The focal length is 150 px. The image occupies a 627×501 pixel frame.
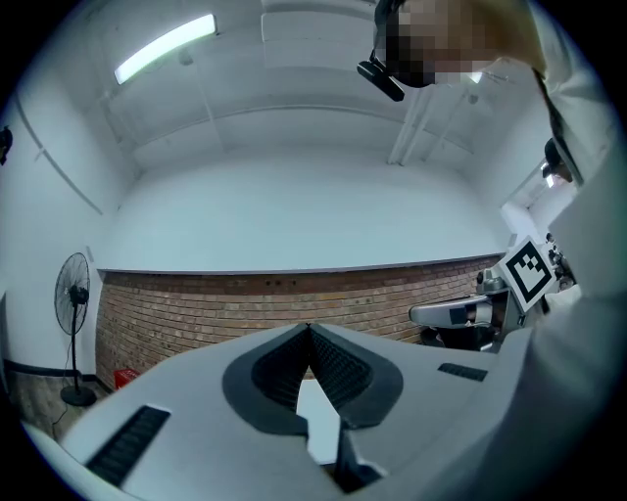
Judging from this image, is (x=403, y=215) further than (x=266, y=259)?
Yes

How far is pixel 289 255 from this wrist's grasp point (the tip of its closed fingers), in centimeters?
96.4

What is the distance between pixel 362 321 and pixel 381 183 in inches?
57.70

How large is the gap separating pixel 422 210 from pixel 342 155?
121.9cm

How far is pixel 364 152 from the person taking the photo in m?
1.83

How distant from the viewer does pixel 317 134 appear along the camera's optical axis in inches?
67.03

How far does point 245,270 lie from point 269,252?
216 mm

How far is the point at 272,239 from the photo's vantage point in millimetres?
1107

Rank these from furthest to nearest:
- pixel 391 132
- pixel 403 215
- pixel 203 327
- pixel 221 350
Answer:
pixel 391 132
pixel 403 215
pixel 203 327
pixel 221 350

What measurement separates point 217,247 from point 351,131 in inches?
84.28

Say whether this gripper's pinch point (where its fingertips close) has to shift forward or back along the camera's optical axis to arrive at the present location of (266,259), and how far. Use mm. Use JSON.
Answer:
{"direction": "forward", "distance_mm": 919}

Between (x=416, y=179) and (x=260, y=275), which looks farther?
(x=416, y=179)

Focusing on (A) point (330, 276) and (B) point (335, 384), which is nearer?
(B) point (335, 384)

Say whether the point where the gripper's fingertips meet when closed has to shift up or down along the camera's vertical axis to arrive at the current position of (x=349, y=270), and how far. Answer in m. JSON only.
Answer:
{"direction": "down", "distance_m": 0.104}

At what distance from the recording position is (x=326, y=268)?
1.04m

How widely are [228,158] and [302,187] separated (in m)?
1.18

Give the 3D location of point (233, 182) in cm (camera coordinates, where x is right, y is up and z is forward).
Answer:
(-84.8, 71.7, 137.5)

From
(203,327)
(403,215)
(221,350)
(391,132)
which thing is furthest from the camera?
(391,132)

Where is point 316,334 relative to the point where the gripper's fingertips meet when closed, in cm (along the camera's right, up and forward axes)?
(-0.6, -0.5, -1.7)

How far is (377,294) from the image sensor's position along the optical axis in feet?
3.64

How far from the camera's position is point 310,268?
1.02m

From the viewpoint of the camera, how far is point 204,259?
988 mm

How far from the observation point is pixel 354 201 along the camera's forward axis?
4.451ft

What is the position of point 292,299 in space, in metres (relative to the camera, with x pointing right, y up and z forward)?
(-0.157, -0.372, 1.053)

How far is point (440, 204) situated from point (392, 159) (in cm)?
89.1

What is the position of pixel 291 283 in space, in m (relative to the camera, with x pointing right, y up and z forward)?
(-0.171, -0.258, 1.109)

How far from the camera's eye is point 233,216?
1.18m
